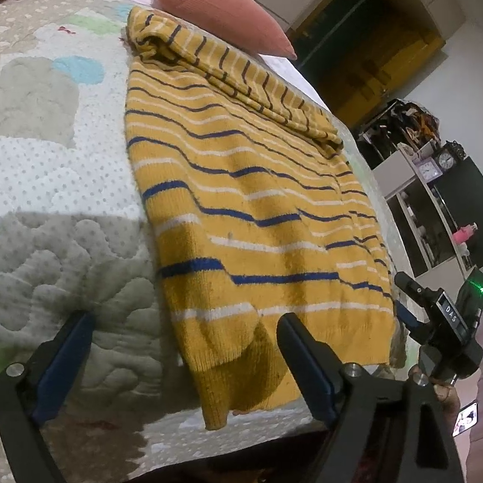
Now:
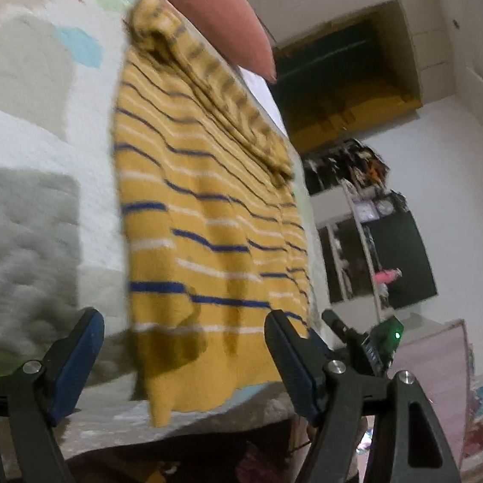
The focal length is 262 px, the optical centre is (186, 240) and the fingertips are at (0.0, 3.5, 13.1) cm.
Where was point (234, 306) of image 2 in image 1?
[295, 282]
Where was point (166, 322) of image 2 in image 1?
[203, 306]
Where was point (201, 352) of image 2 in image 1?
[256, 339]
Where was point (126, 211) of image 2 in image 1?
[145, 198]
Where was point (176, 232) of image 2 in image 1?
[209, 211]
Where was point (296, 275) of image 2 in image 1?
[368, 243]
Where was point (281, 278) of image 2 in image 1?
[348, 246]
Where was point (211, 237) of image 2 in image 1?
[255, 212]
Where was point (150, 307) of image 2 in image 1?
[184, 292]
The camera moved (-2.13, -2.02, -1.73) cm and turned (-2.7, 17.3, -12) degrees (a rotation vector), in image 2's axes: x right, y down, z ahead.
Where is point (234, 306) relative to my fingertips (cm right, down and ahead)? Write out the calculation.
Same point in image 1: (295, 282)
Lens distortion: too large to triangulate
Estimated depth ≈ 18.7 cm
Right of the camera ≈ 3.6 cm
Down from the camera ≈ 4.8 cm
From the fingertips = (right, down, depth) - fingertips = (3.6, 4.8, 18.7) - (0.0, 3.5, 13.1) = (3.6, 1.3, 5.6) cm
Would the fingertips close on that exact spot? no
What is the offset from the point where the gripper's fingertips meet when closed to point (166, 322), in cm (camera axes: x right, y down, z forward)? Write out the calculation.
Same point in image 1: (203, 306)
Lens distortion: small
With the camera's turn undone = (203, 306) rotated by (2.7, -17.3, 12) degrees = (110, 289)
Disparity in x = 110 - 166 = -56 px
Pixels from centre = 110 - 186 = -76 px
Depth = (focal length × move right - pixels from centre × move ahead) / disparity = (262 × (-2.13) - (-76) × (-1.73)) / (-56) = (-558.06 - 131.48) / (-56) = -689.54 / (-56) = 12.3 cm
Right of the camera ≈ -1.0 cm
Down from the camera ≈ 4.0 cm
From the fingertips = (right, down, depth) - fingertips = (-1.0, 4.0, 12.3) - (0.0, 3.5, 13.1) = (-1.0, 0.5, -0.8) cm
Would the fingertips close on that exact spot? yes
